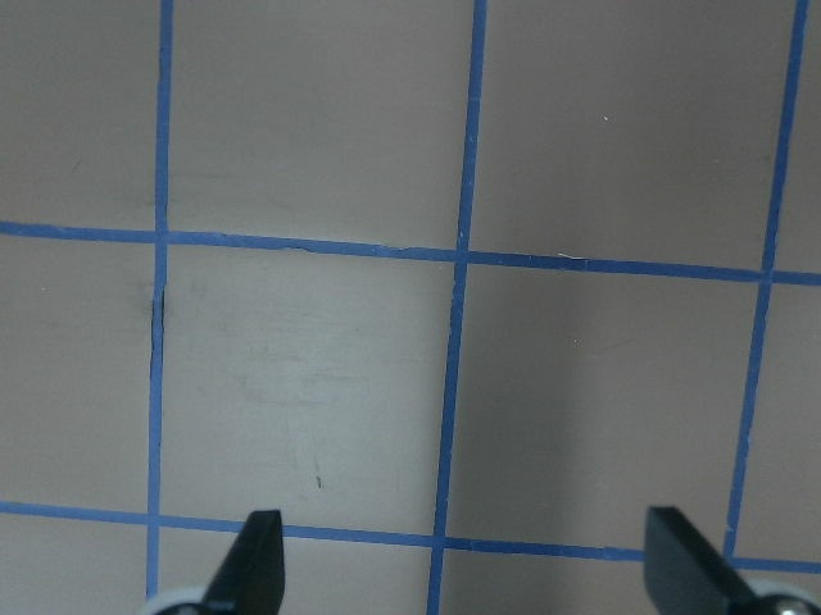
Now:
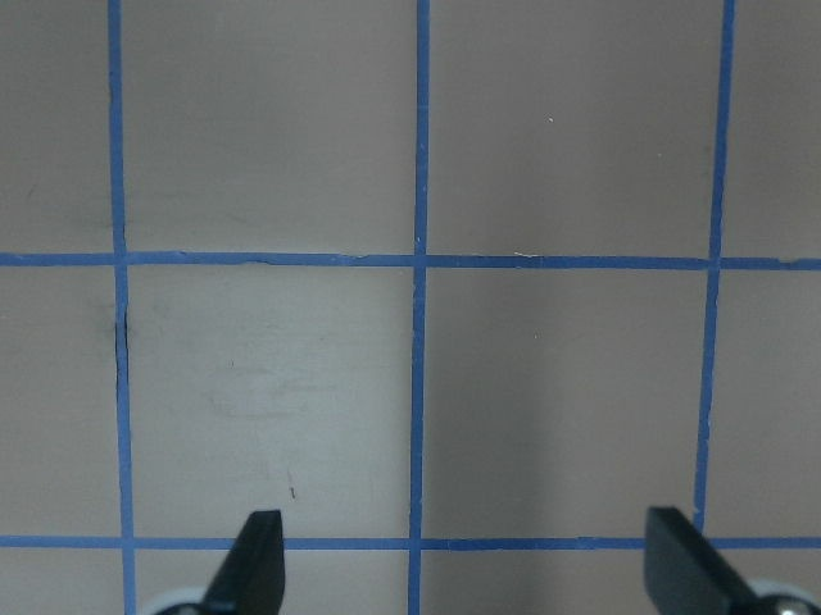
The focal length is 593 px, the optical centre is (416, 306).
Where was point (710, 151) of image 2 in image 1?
[770, 160]
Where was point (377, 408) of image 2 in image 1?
[409, 403]
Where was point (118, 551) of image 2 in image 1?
[144, 527]
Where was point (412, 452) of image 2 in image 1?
[441, 450]
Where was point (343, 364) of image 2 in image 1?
[377, 356]
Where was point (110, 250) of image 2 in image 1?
[152, 228]
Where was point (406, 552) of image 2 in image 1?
[428, 550]
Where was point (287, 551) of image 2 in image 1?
[310, 540]
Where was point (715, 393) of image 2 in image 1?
[757, 411]
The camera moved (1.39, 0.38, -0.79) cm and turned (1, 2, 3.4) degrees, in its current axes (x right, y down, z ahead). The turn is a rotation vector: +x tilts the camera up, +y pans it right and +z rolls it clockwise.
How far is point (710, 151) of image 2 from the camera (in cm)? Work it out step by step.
Match in image 1: (770, 160)
Lens distortion: small
With the camera's turn undone = (770, 160) rotated by (-1, -2, -3.4) degrees = (732, 154)
Parallax in x = 732 − 710 = 22 px
Pixels from centre = 732 − 416 = 316 px
Depth = (focal length × move right − pixels from centre × move ahead) ÷ parallax = (593 × 1.39 − 316 × (-0.79)) ÷ 22 = (824.27 − (-249.64)) ÷ 22 = 1073.91 ÷ 22 = 48.8 cm
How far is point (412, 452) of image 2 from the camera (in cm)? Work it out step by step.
Match in image 1: (441, 450)
Lens distortion: small
With the camera's turn undone = (441, 450) rotated by (-1, -2, -3.4) degrees = (429, 460)
Parallax in x = 429 − 412 = 17 px
Pixels from centre = 429 − 416 = 13 px
Depth = (focal length × move right − pixels from centre × move ahead) ÷ parallax = (593 × 1.39 − 13 × (-0.79)) ÷ 17 = (824.27 − (-10.27)) ÷ 17 = 834.54 ÷ 17 = 49.1 cm
